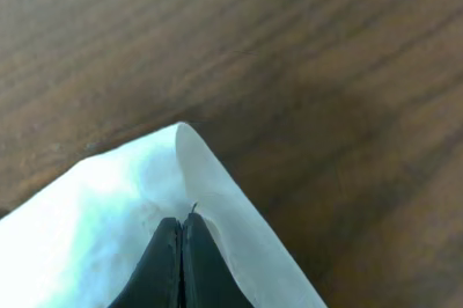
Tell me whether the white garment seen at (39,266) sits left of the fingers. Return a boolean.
True
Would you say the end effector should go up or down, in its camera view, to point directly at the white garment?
Down
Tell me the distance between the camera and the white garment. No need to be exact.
0.11 m
